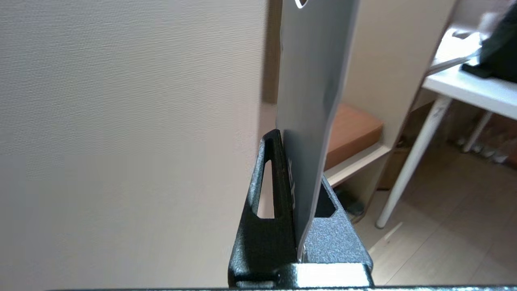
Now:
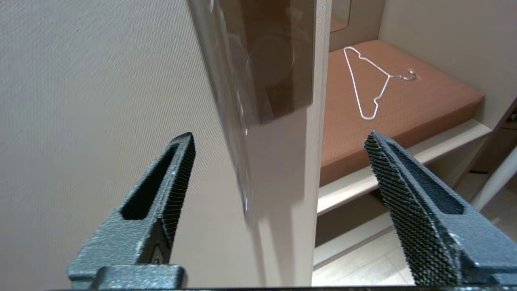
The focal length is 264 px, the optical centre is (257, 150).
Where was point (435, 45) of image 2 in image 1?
[348, 87]
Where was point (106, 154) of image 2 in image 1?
[188, 106]
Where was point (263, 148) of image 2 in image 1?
[274, 124]
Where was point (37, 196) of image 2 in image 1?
[133, 134]
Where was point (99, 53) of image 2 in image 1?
[212, 30]
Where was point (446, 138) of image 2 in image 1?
[363, 155]
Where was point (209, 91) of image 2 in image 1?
[258, 71]
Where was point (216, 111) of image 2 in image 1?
[257, 87]
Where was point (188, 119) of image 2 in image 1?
[241, 89]
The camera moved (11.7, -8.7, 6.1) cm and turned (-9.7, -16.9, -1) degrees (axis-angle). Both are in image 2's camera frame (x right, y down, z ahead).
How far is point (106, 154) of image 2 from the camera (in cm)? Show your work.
In image 1: (188, 106)
Lens distortion: small
Without the rotation = (188, 106) rotated by (9.7, 16.9, 1) degrees = (268, 60)
Disparity in x = 268 − 106 = 162 px
Pixels from centre = 268 − 257 = 11 px
Depth = (focal length × move right − pixels from centre × move ahead) ÷ disparity = (264 × 11.7 − 11 × 6.1) ÷ 162 = (3088.8 − 67.1) ÷ 162 = 3021.7 ÷ 162 = 18.7 cm
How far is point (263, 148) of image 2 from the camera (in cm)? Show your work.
In image 1: (274, 124)
Lens distortion: small
Without the rotation = (274, 124) rotated by (9.7, 16.9, 1) degrees = (359, 75)
Disparity in x = 359 − 263 = 96 px
Pixels from centre = 359 − 257 = 102 px
Depth = (focal length × move right − pixels from centre × move ahead) ÷ disparity = (264 × 11.7 − 102 × 6.1) ÷ 96 = (3088.8 − 622.2) ÷ 96 = 2466.6 ÷ 96 = 25.7 cm
